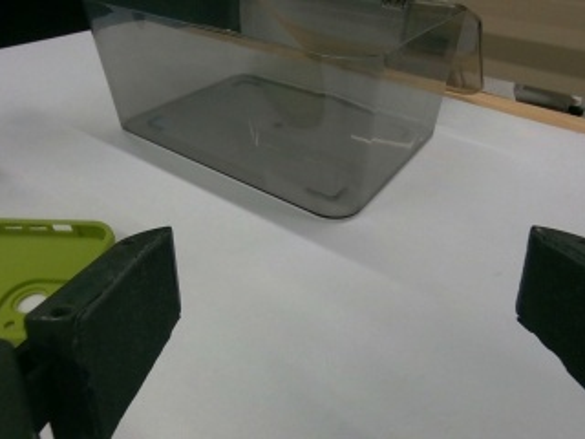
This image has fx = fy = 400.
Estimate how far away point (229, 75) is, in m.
0.226
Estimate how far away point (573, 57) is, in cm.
116.5
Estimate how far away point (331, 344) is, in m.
0.177
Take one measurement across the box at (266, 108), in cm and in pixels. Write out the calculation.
Real size ≈ 24.7 cm
Edge pixels: (117, 108), (437, 108)
Apparent size = 437 - 117 = 320 px
